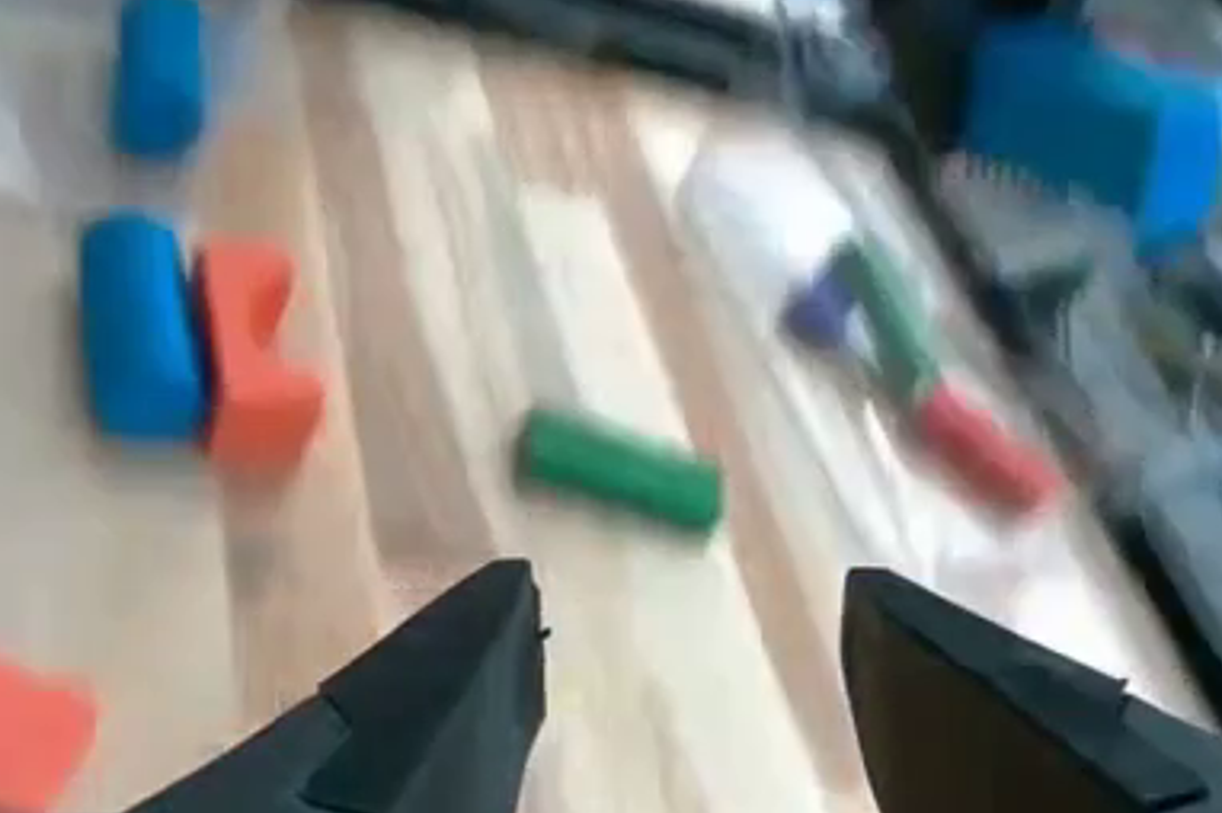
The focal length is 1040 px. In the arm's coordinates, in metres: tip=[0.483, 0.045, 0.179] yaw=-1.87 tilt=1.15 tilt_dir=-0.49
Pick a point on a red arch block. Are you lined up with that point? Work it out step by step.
Red arch block: at (267, 392)
Going straight down, the gripper lands: below the image
Gap right in the image: about -0.050 m
Gap up in the image: about 0.144 m
Image right, in the arm's axes = (cos(yaw), sin(yaw)) = (cos(-1.87), sin(-1.87)) = (-0.295, -0.956)
Image up, in the arm's axes = (-sin(yaw), cos(yaw)) = (0.956, -0.295)
Move = gap right * image right + gap up * image up = -0.050 * (-0.295, -0.956) + 0.144 * (0.956, -0.295) = (0.152, 0.005) m
Target = tip + move = (0.483, 0.045) + (0.152, 0.005) = (0.635, 0.050) m
Length of the move = sqrt(0.152^2 + 0.005^2) = 0.152 m
Lined up (within 0.02 m)? 0.152 >= 0.02, so no
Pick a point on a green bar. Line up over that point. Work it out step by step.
Green bar: at (587, 456)
Going straight down, the gripper lands: below the image
Gap right in the image: about 0.055 m
Gap up in the image: about 0.171 m
Image right, in the arm's axes = (cos(yaw), sin(yaw)) = (cos(-1.87), sin(-1.87)) = (-0.295, -0.956)
Image up, in the arm's axes = (-sin(yaw), cos(yaw)) = (0.956, -0.295)
Move = gap right * image right + gap up * image up = 0.055 * (-0.295, -0.956) + 0.171 * (0.956, -0.295) = (0.147, -0.103) m
Target = tip + move = (0.483, 0.045) + (0.147, -0.103) = (0.630, -0.058) m
Length of the move = sqrt(0.147^2 + (-0.103)^2) = 0.179 m
Lined up to begin with (within 0.02 m)? 0.179 >= 0.02, so no
